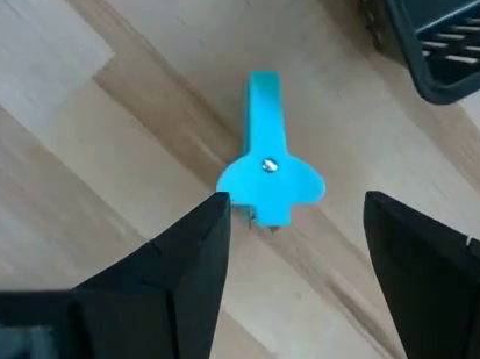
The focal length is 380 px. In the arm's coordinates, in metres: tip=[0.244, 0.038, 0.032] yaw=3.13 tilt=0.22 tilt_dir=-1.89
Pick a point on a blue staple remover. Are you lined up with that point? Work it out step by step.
Blue staple remover: at (266, 167)
Where the gripper would land: (296, 194)
Offset right in the image: about -0.011 m
Offset up in the image: about 0.010 m
Image right, in the arm's axes = (cos(yaw), sin(yaw)) = (cos(3.13), sin(3.13)) = (-1.000, 0.012)
Image up, in the arm's axes = (-sin(yaw), cos(yaw)) = (-0.012, -1.000)
Move = offset right * image right + offset up * image up = -0.011 * (-1.000, 0.012) + 0.010 * (-0.012, -1.000) = (0.011, -0.010) m
Goal = tip + move = (0.244, 0.038) + (0.011, -0.010) = (0.255, 0.028) m
Length of the move = sqrt(0.011^2 + (-0.010)^2) = 0.015 m
Lined up (within 0.02 m)? 0.015 < 0.02, so yes
